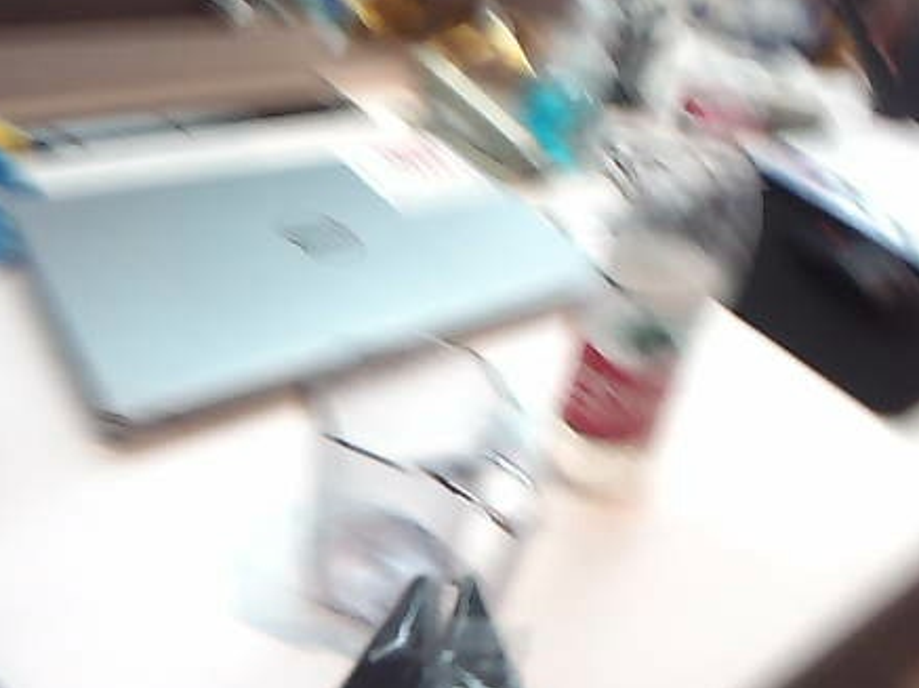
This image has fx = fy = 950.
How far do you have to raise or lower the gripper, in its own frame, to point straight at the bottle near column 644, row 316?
down by 165 mm
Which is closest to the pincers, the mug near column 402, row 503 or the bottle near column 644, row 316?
mug
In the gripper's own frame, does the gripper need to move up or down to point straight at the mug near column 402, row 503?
down
